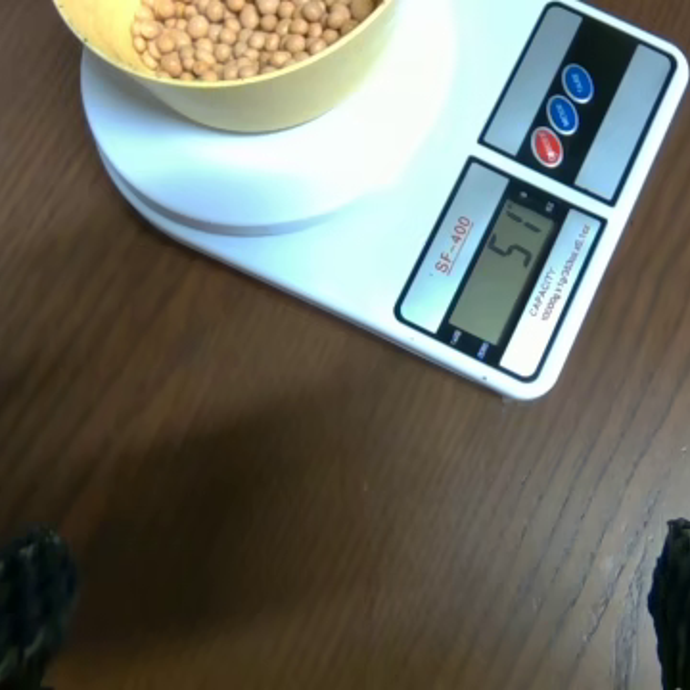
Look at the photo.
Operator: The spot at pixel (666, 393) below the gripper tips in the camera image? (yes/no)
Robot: No.
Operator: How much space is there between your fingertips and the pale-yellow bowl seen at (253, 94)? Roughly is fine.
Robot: About 6 inches.
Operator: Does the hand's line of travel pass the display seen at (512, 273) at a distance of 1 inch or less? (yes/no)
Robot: No.
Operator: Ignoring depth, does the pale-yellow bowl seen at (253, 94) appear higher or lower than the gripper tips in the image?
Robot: Higher.
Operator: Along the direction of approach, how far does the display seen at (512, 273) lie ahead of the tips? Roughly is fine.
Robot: About 6 inches.
